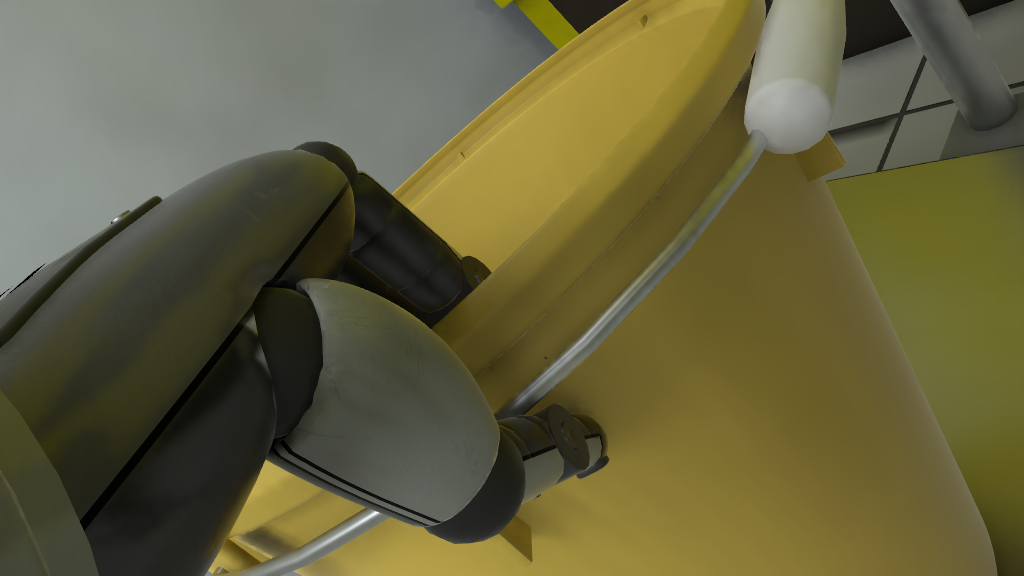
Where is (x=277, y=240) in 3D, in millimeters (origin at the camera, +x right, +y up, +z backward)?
(-30, 6, -83)

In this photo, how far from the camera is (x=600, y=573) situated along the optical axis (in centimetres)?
17.0

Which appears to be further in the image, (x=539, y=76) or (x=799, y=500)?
(x=539, y=76)

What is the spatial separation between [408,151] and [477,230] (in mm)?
597

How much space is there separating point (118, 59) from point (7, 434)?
889 mm

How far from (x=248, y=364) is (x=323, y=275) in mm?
25

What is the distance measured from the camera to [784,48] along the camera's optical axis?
0.145 meters

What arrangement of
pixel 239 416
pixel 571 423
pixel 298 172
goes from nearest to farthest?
pixel 239 416, pixel 298 172, pixel 571 423

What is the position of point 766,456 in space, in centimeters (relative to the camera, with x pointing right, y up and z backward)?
(6.8, -4.5, -17.2)

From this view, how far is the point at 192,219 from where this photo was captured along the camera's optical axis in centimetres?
7.8

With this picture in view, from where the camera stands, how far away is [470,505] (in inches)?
3.69

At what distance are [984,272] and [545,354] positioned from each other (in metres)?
0.378

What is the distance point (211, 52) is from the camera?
81.9 cm

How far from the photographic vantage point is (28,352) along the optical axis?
5.6 centimetres

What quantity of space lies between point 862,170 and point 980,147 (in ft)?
0.540

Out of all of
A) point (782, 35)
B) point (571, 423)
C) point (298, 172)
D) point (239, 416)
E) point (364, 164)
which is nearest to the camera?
point (239, 416)

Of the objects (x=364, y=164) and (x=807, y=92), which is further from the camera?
(x=364, y=164)

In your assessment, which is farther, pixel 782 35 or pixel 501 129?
pixel 501 129

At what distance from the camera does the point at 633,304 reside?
0.126 meters

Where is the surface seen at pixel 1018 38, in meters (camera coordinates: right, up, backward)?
(0.465, 0.229, -0.593)

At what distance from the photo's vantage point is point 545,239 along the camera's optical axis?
0.129m

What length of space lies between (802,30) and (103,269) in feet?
0.488

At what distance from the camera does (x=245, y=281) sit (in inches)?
2.92
